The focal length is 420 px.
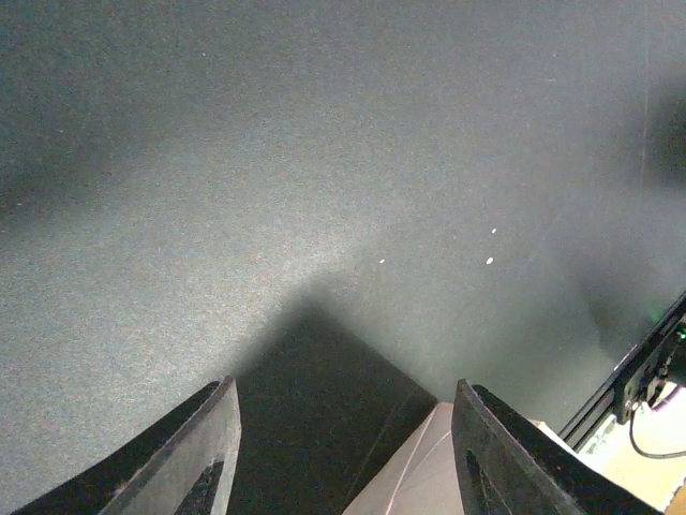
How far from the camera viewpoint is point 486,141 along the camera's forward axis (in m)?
0.205

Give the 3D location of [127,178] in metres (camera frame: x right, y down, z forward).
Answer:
(-0.064, -0.024, 0.123)

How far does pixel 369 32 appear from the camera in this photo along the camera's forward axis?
153 mm

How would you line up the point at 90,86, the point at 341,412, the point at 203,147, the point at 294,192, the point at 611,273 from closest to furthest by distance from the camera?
1. the point at 90,86
2. the point at 203,147
3. the point at 294,192
4. the point at 341,412
5. the point at 611,273

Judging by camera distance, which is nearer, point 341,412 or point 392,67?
point 392,67

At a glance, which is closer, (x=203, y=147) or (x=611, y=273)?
(x=203, y=147)

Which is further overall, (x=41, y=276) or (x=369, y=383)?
(x=369, y=383)

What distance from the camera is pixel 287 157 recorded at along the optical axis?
14.9 centimetres

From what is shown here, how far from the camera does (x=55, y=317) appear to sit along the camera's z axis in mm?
122

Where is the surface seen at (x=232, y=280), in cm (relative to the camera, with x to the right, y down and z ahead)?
(-4.0, 0.7, 15.1)

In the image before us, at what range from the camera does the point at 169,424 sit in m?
0.069

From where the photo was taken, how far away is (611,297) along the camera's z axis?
349mm

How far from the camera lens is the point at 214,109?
131mm

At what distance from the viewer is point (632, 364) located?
42.3 centimetres

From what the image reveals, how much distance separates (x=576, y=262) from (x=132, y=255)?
28.4 cm

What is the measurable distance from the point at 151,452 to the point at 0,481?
4.31 inches

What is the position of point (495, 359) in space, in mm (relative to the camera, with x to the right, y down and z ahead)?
(98, 64, 272)

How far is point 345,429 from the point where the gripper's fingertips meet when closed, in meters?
0.125

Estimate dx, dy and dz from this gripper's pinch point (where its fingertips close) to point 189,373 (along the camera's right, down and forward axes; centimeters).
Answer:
(-5.7, 0.8, 5.7)

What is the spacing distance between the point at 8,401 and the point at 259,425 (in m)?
0.089

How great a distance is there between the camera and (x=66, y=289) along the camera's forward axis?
0.400ft

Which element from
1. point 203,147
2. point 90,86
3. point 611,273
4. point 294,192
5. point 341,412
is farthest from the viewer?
point 611,273

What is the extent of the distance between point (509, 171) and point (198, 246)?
16.5 cm

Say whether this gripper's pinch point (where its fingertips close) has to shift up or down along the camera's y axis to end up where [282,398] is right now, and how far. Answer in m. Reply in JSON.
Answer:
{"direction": "down", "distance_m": 0.026}

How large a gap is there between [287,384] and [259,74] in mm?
122

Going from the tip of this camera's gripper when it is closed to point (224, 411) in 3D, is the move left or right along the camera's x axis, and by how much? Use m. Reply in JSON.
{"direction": "left", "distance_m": 0.025}

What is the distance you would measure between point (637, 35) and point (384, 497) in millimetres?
307
